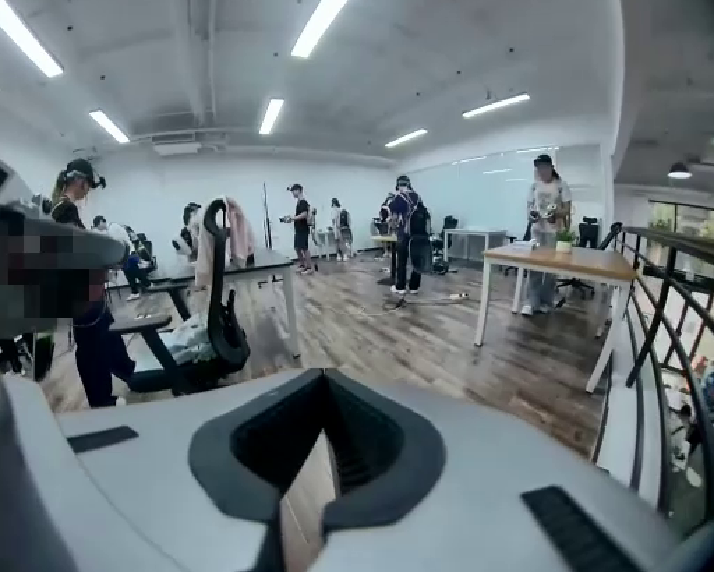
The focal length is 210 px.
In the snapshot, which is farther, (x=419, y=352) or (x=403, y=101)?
(x=403, y=101)

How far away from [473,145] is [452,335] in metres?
4.64

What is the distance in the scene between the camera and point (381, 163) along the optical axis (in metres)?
5.95

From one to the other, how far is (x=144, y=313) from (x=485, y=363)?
13.181 ft

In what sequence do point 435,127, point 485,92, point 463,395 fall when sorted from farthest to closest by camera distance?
point 435,127, point 485,92, point 463,395

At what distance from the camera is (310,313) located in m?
2.39

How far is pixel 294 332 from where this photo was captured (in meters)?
1.57

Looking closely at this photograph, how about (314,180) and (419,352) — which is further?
(314,180)

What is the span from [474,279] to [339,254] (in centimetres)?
327.7

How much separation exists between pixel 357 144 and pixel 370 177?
1127 mm

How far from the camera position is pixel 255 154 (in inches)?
160.23

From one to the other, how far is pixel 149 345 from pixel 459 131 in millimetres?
6253

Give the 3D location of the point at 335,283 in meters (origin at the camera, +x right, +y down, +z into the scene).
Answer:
(-0.353, -0.032, 3.449)

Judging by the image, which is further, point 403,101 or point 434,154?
point 434,154

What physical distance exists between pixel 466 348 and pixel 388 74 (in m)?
4.49

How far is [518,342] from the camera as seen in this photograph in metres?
1.62

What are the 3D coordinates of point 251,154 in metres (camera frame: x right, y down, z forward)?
(-2.444, -3.116, 4.017)

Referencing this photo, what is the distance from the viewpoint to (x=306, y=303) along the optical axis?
2.67 meters

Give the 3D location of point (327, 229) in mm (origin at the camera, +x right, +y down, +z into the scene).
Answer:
(-774, -1483, 5340)

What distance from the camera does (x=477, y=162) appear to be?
4083 mm

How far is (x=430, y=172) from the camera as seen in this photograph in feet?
16.84

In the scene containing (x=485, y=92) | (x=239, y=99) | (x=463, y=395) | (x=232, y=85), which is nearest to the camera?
(x=463, y=395)

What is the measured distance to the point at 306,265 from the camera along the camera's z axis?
14.067ft
